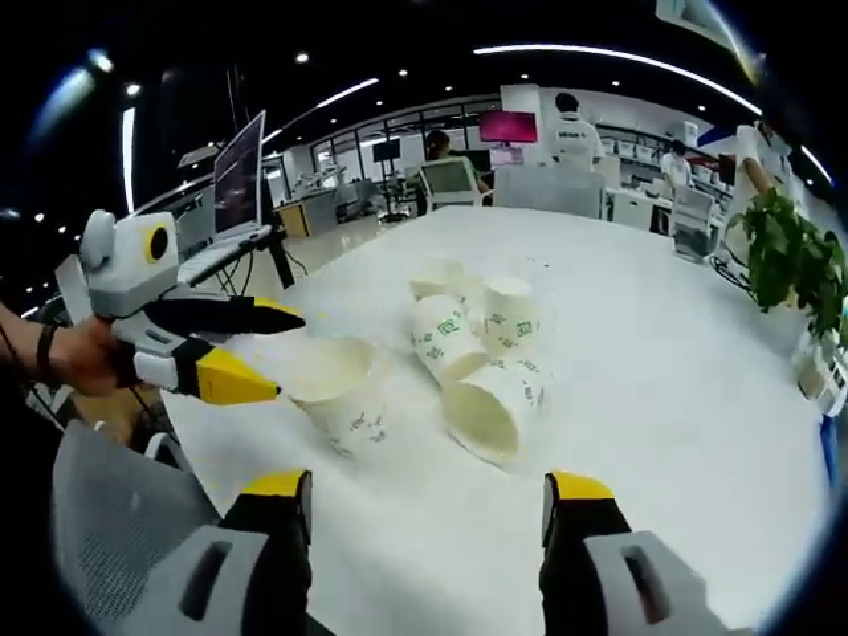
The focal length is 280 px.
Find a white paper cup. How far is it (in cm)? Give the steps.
Location: (448, 350)
Edges: (416, 352), (469, 324)
Size in pixels = √((469 − 416)² + (352 − 324)²) = 60 px
True size ≈ 5.8 cm
Distance from the camera = focal length × true size ÷ size in pixels = 280 × 5.8 ÷ 60 = 27.1 cm
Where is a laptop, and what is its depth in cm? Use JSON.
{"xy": [236, 172], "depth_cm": 41.3}
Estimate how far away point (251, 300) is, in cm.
19.8
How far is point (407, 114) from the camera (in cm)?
409.3
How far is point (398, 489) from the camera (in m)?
0.197
